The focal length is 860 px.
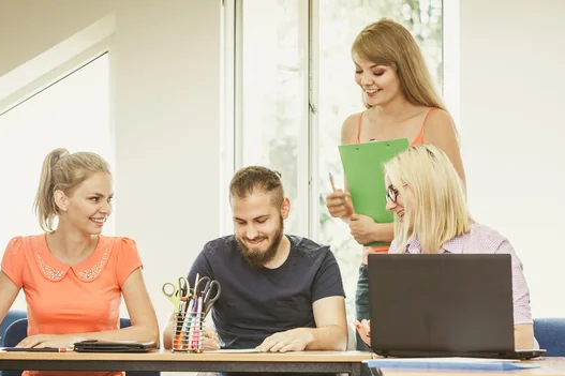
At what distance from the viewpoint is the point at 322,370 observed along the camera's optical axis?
239 cm

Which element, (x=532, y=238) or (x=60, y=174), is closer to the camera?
(x=60, y=174)

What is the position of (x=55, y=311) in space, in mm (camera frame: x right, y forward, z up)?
(-784, 2967, -425)

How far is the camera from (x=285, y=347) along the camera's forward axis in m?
2.58

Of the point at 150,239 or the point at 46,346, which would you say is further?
the point at 150,239

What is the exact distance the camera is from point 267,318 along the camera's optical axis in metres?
3.03

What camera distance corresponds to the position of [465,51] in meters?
4.70

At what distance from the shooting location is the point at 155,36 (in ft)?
15.4

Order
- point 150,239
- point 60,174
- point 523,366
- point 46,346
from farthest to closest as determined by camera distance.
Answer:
point 150,239
point 60,174
point 46,346
point 523,366

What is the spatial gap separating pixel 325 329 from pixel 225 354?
0.55 m

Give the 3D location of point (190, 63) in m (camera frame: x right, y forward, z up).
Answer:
(-0.50, 4.67, 0.67)

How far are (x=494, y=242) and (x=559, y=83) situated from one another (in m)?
2.45

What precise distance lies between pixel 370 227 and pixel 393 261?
83 centimetres

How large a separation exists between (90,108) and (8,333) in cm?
215

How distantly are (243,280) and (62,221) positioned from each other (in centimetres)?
70

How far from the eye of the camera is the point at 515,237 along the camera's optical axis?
15.1 feet

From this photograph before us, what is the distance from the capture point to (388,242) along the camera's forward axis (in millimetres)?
3049

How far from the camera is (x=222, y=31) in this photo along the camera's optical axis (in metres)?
4.75

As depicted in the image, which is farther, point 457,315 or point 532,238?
point 532,238

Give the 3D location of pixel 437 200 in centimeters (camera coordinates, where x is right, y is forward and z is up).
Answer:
(46, 256, -4)

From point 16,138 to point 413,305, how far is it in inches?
138

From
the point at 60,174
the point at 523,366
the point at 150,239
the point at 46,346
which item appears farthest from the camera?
the point at 150,239

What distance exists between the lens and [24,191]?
5052 millimetres
